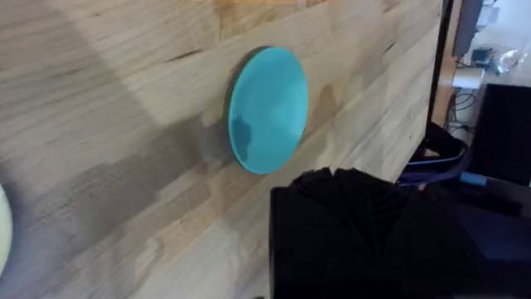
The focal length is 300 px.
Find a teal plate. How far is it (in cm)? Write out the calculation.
Location: (268, 109)
Edge pixels: (267, 47), (267, 173)
Span in the image = 173 - 47 = 126 px
Real span ≈ 11.4 cm
Depth = focal length × real span / span in the image = 300 × 11.4 / 126 = 27.1 cm
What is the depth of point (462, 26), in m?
1.778
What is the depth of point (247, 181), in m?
0.283
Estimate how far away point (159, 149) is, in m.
0.202
